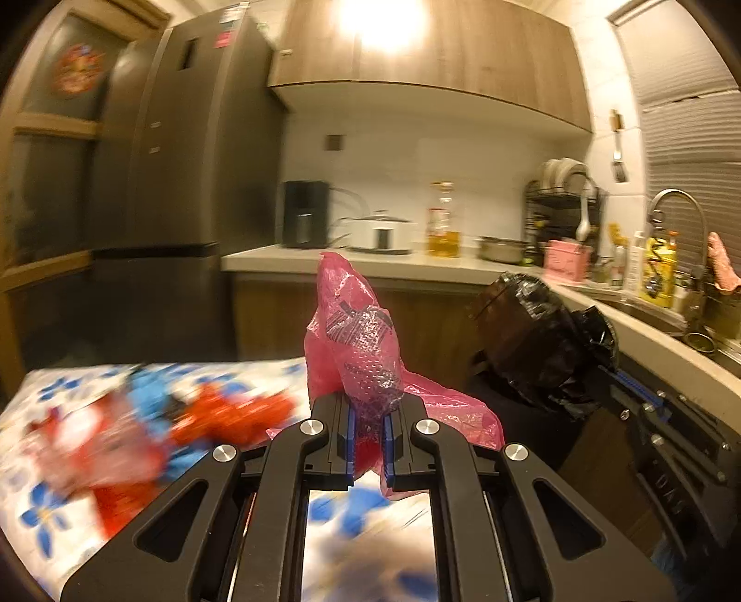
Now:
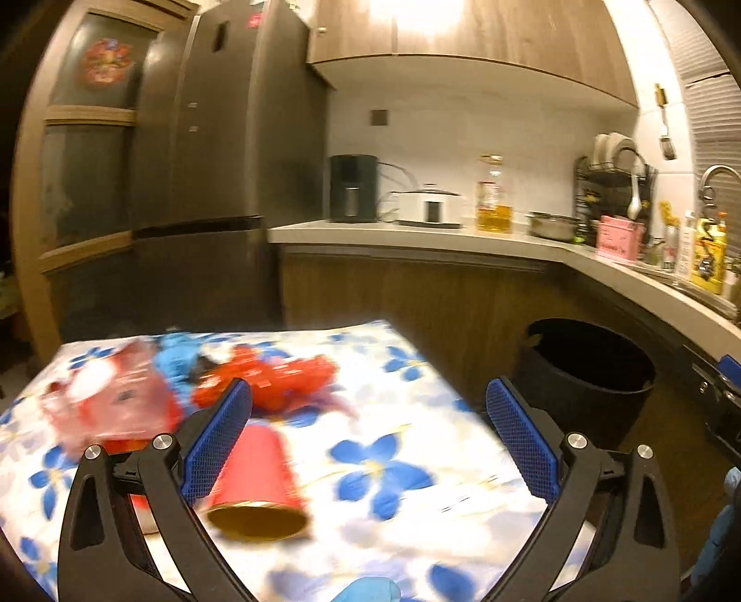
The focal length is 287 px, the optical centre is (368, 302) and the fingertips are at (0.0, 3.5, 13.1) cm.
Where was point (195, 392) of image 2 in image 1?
[172, 432]
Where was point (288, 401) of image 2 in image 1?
[253, 435]
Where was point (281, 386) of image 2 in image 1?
[246, 422]
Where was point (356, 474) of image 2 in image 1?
[323, 499]
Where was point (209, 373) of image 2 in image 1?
[181, 413]
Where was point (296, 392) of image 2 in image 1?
[260, 427]
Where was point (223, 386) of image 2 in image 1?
[195, 426]
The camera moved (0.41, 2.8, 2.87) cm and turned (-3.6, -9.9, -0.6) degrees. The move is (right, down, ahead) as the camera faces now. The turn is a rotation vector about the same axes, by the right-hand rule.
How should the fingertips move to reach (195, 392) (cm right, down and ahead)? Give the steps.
Same point in image 1: (172, 432)
Lens distortion: too large to triangulate
Depth by eye ≈ 22.2 cm
Right of the camera ≈ -16.2 cm
Down from the camera ≈ 8.4 cm
From the fingertips = (right, down, depth) - fingertips = (-16.2, 8.4, 22.2) - (0.0, 3.5, 13.1) = (-16.2, 4.9, 9.1) cm
Would the fingertips close on that exact spot? no
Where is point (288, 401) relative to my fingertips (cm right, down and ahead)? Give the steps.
Same point in image 1: (253, 435)
Lens distortion: too large to triangulate
Depth by eye ≈ 28.1 cm
Right of the camera ≈ -8.4 cm
Down from the camera ≈ 10.4 cm
From the fingertips = (right, down, depth) - fingertips = (-8.4, 10.4, 28.1) - (0.0, 3.5, 13.1) = (-8.4, 6.9, 15.0) cm
Would the fingertips close on that exact spot? no
